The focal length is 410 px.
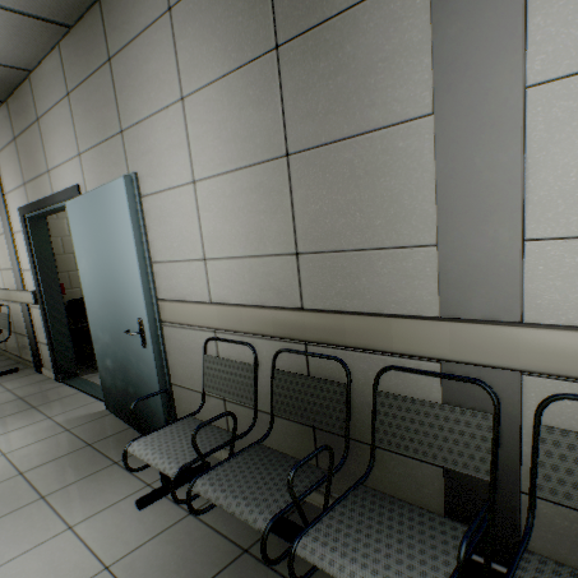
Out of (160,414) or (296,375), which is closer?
(296,375)

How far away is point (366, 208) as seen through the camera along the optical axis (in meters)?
1.82

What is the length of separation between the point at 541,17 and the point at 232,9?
1.49 metres

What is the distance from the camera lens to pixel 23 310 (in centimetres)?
573

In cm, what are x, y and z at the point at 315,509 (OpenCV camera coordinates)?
(16, 128, 228)

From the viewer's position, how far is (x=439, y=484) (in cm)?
177

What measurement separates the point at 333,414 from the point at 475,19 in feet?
5.47

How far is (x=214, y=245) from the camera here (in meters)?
2.60

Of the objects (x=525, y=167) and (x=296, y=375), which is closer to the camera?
(x=525, y=167)

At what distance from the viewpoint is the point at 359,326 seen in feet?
6.15

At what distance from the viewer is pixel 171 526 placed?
227 cm

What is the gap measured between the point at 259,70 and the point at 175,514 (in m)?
2.50

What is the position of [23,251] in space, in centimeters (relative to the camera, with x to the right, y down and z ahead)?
(-338, -45, 533)

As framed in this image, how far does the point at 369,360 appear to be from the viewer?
6.33 ft

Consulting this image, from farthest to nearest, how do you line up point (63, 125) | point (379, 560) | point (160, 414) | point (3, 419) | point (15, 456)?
point (3, 419)
point (63, 125)
point (15, 456)
point (160, 414)
point (379, 560)

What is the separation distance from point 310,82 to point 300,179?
42cm

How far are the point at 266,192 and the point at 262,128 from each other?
32 cm

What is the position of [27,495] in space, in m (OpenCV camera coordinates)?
(-1.78, 1.42, 2.73)

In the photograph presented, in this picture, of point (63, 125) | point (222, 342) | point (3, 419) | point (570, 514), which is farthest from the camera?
point (3, 419)

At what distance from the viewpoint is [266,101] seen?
2.12 m

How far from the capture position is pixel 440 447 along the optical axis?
1.61m

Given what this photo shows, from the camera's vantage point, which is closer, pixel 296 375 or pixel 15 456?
pixel 296 375

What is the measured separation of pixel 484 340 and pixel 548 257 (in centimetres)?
36
